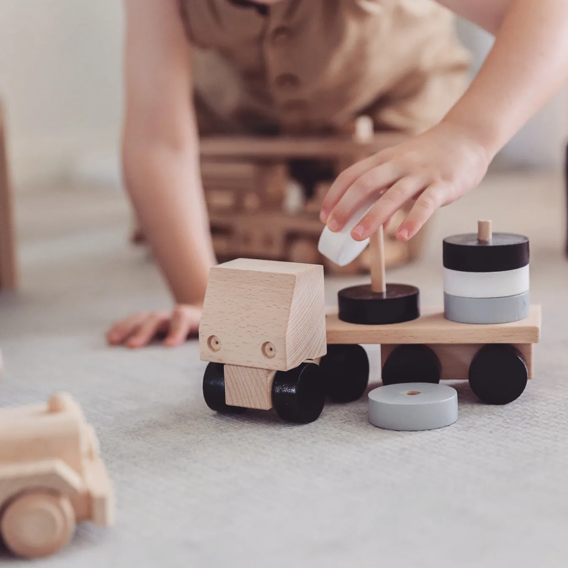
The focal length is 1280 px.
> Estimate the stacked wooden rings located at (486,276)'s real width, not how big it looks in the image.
2.1in
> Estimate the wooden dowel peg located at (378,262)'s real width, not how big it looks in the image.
0.3in
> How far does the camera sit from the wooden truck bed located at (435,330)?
32.1in
